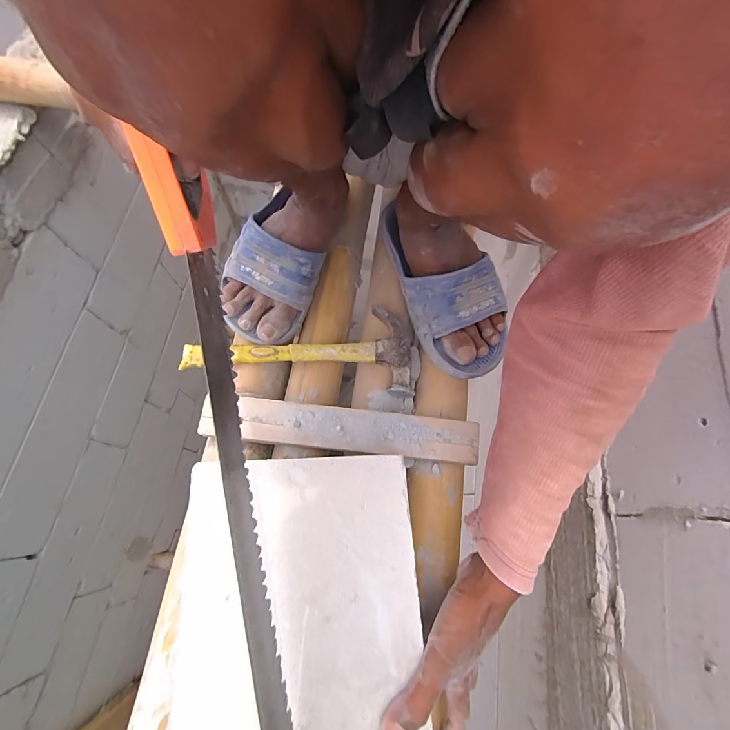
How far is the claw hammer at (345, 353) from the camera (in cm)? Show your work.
Edge pixels: (183, 346), (411, 374)
Real size parallel to the image plane ≈ 28.1 cm
Size in the image = √((411 - 183)² + (374 - 346)²) = 230 px
Focal length ≈ 380 px
Distance from the camera = focal length × real size / size in the image = 380 × 28.1 / 230 = 46.4 cm
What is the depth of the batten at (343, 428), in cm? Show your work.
Edge pixels: (240, 419), (479, 443)
Real size parallel to the image plane ≈ 27.0 cm
Size in the image = √((479 - 240)² + (443 - 419)²) = 240 px
Distance from the camera = focal length × real size / size in the image = 380 × 27.0 / 240 = 42.8 cm
